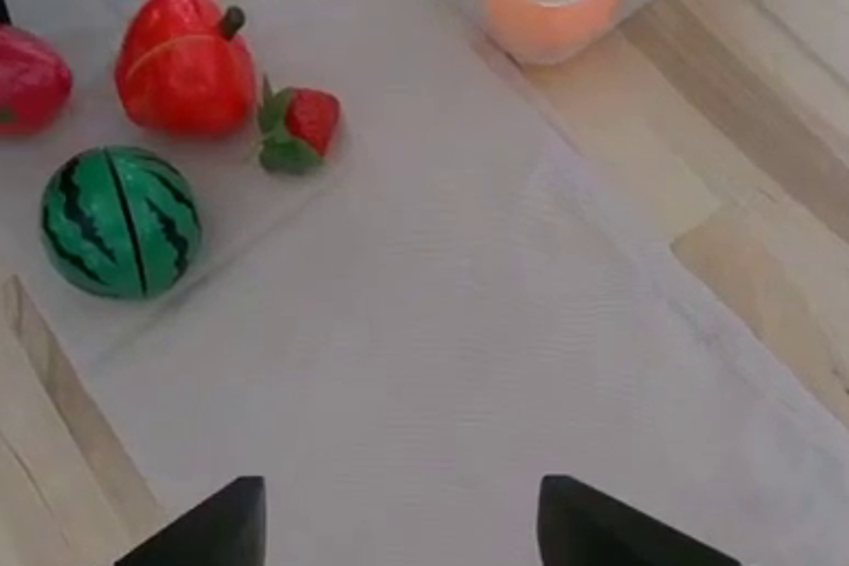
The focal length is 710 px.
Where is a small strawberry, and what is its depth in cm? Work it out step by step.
Pixel: (299, 112)
Edges: (288, 171), (303, 89)
Apparent span = √((303 - 288)² + (171 - 89)²) = 83 px
Actual span ≈ 3.4 cm
Depth = focal length · actual span / apparent span = 710 · 3.4 / 83 = 29.1 cm
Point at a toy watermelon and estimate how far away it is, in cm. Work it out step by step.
Pixel: (119, 213)
Edges: (42, 222), (198, 222)
Apparent span = 198 - 42 = 156 px
Actual span ≈ 5.8 cm
Depth = focal length · actual span / apparent span = 710 · 5.8 / 156 = 26.4 cm
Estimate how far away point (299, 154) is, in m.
0.302
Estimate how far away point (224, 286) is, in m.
0.314
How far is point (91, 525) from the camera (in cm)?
30.5
